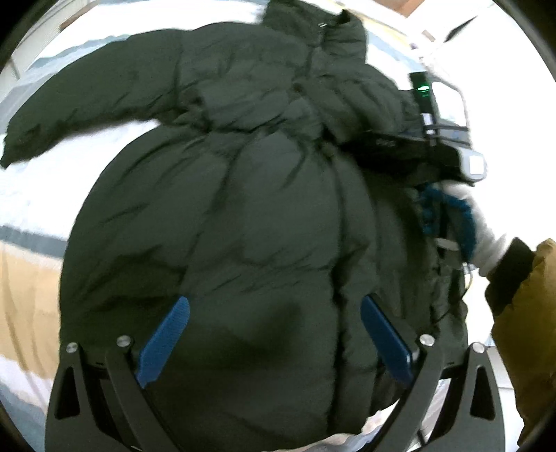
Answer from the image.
Input: What distance is pixel (197, 334) from the camera at? Use meters. Number only.
Output: 0.119
Input: The dark puffer jacket located at (261, 216) — depth? Use meters. Number only.
Output: 0.143
Input: How far is pixel (327, 413) from where the picture was taken? Use meters. Number only.
Output: 0.121
